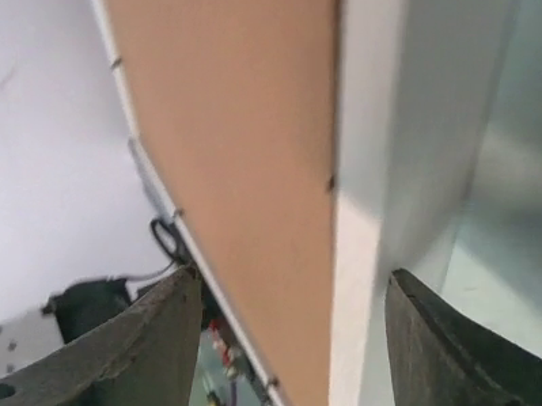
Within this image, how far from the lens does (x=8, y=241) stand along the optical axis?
2.602 feet

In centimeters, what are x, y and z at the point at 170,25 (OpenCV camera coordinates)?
(-4.8, -8.6, 28.8)

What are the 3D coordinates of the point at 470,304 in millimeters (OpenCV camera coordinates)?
(54, 27, 154)

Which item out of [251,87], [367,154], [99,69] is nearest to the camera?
[367,154]

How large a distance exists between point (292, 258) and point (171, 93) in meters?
0.148

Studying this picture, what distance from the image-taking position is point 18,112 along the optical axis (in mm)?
728

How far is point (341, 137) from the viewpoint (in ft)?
0.445

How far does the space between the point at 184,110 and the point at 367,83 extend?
0.215 m

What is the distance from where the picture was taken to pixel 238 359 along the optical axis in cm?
50.9

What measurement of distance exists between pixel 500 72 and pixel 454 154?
0.066 ft

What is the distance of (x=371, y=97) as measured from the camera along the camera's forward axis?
118 millimetres

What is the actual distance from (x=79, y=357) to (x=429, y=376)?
5.8 centimetres

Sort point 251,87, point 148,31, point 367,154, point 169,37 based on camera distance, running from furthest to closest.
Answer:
point 148,31
point 169,37
point 251,87
point 367,154

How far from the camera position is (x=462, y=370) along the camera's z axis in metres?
0.083

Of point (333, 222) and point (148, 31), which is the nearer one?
point (333, 222)

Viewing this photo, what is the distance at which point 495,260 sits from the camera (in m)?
0.136

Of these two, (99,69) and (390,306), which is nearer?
(390,306)

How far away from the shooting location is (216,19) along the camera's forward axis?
8.65 inches

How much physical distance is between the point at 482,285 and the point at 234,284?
0.225 m

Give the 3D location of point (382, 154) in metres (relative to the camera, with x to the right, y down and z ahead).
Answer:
(0.024, -0.010, 0.122)

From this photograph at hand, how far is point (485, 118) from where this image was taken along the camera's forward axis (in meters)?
0.122

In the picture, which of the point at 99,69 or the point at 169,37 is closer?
the point at 169,37

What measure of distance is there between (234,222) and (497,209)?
187mm
